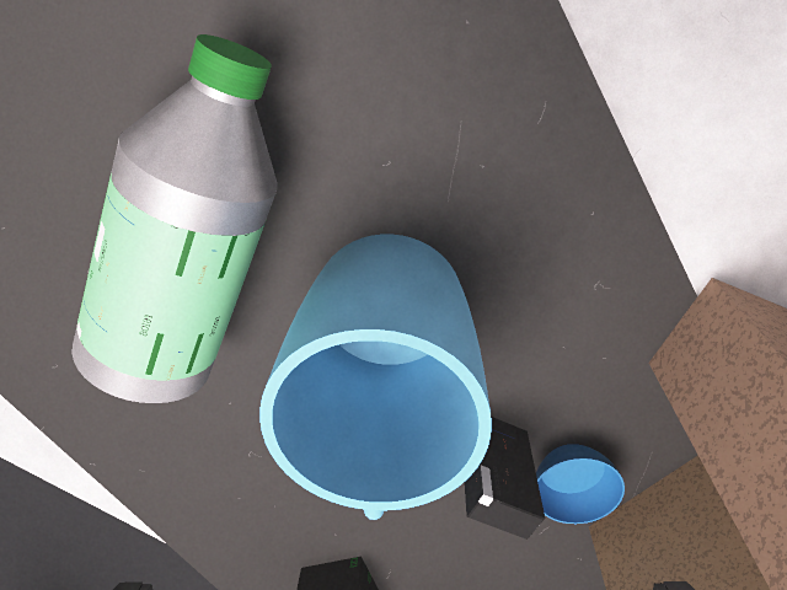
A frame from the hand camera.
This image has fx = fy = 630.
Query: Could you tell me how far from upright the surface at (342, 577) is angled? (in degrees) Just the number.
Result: 0
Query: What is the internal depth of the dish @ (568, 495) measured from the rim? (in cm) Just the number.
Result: 2
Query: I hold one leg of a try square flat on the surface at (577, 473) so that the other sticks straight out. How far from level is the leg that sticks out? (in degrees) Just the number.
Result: 90
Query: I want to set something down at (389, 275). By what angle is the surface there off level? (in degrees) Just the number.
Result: 87
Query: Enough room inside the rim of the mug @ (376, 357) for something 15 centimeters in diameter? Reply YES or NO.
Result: NO.
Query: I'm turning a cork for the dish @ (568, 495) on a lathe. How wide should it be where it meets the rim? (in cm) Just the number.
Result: 5
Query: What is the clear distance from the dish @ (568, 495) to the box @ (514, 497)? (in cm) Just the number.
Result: 1
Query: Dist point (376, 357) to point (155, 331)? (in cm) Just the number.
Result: 12
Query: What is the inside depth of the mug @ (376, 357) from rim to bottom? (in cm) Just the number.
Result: 9
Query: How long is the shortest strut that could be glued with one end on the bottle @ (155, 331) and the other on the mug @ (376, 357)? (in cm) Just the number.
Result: 3
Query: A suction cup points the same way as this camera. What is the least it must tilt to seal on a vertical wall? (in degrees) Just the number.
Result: 61
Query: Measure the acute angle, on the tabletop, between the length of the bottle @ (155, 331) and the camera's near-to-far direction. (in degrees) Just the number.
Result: 19
